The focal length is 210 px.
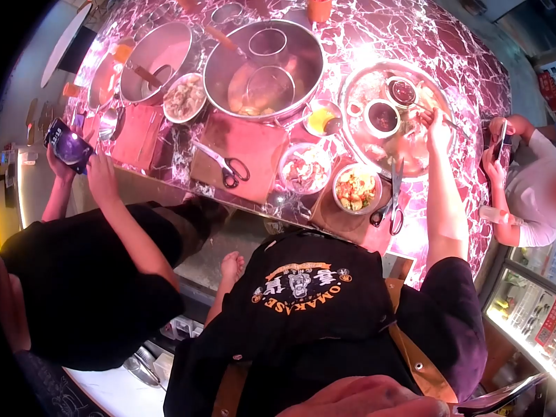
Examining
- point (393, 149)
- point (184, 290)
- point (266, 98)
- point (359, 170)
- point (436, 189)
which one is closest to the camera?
point (436, 189)

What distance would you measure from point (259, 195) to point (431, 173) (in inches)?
19.38

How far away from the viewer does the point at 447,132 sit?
376mm

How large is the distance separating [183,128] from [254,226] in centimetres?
93.1

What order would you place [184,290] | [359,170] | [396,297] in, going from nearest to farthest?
1. [396,297]
2. [359,170]
3. [184,290]

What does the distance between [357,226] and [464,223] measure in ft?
1.120

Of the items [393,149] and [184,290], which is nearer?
[393,149]

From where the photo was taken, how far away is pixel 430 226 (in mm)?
374

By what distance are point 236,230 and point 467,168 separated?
144.5 cm

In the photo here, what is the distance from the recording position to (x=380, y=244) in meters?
0.616

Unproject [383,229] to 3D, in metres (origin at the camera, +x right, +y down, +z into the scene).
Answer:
(0.332, 0.067, 0.612)

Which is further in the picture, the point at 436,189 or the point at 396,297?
the point at 436,189

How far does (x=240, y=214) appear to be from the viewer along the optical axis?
1.527 metres

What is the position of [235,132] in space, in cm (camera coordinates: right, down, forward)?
(-13.6, -23.4, 62.2)

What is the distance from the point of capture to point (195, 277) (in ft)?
5.293

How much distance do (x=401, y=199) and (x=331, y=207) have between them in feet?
0.751

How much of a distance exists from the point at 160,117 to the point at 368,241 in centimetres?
84.4

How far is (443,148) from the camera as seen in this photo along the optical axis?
0.381m

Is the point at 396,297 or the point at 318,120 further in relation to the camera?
the point at 318,120

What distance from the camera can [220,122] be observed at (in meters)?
0.634

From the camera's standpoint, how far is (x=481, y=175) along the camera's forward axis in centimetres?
52.8

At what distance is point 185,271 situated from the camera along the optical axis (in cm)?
163.4

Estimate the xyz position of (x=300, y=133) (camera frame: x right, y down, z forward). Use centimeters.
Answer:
(6.5, -23.1, 62.5)
